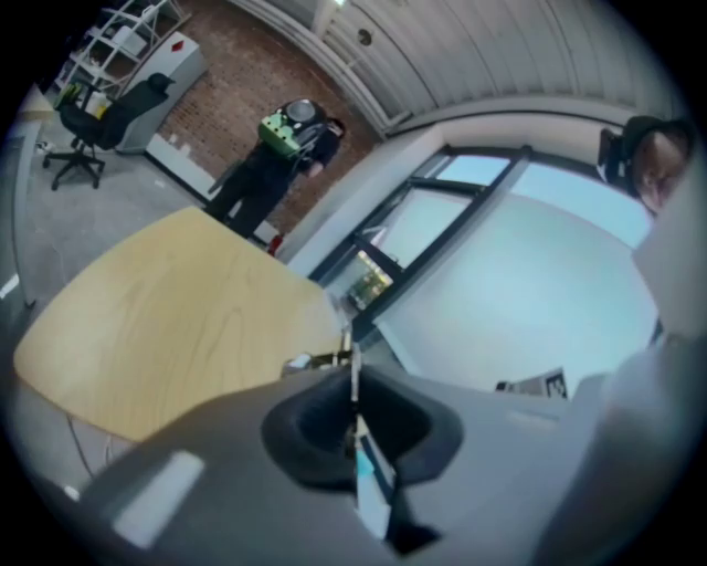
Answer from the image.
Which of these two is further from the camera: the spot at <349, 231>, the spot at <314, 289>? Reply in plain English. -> Between the spot at <349, 231> and the spot at <314, 289>, the one lying at greater depth is the spot at <349, 231>.
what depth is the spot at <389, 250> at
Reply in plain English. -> The distance between the lens and the spot at <389, 250> is 144.6 cm.
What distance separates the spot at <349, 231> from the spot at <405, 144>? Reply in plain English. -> As the crow flies, the spot at <349, 231> to the spot at <405, 144> is 124.6 cm.
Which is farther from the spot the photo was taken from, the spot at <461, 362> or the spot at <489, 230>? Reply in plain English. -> Of the spot at <461, 362> and the spot at <489, 230>, the more distant from the viewpoint is the spot at <489, 230>.
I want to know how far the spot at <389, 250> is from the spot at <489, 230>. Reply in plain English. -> Going straight from the spot at <389, 250> to the spot at <489, 230> covers 80.3 cm.
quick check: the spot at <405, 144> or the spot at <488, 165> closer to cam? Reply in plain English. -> Of the spot at <405, 144> and the spot at <488, 165>, the lower depth value goes to the spot at <488, 165>.
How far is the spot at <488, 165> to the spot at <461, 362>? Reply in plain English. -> The distance of the spot at <488, 165> from the spot at <461, 362> is about 169.5 cm.
